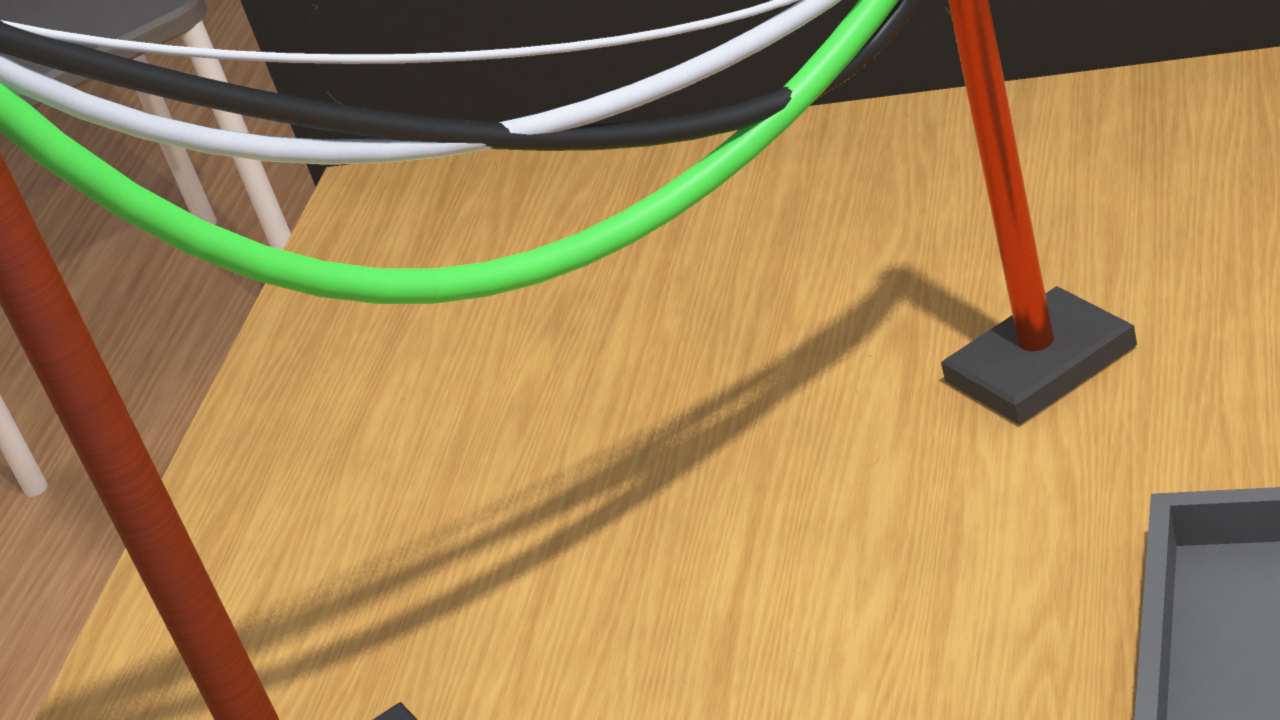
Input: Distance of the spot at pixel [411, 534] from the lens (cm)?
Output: About 106.6 centimeters.
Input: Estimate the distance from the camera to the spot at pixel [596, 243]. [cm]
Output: It's 87.3 centimeters away.
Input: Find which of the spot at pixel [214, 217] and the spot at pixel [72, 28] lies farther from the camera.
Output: I think the spot at pixel [214, 217].
